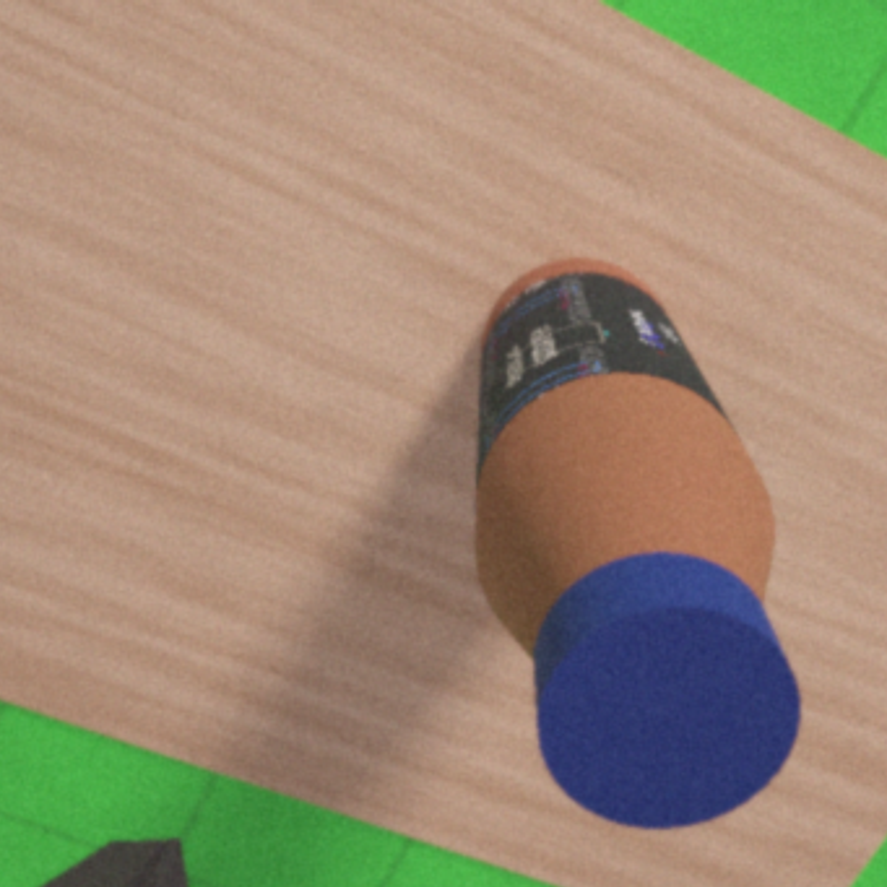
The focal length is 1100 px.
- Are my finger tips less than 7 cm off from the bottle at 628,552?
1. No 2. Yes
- 2.
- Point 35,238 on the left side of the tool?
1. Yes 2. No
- 1.
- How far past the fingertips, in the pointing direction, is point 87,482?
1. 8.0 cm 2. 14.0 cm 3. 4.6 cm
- 2.
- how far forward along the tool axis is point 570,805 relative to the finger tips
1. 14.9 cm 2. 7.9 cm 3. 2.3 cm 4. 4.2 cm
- 1.
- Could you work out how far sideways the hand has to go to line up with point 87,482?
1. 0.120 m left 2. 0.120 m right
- 1.
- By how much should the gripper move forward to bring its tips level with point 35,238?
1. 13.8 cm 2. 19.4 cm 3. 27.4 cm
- 1.
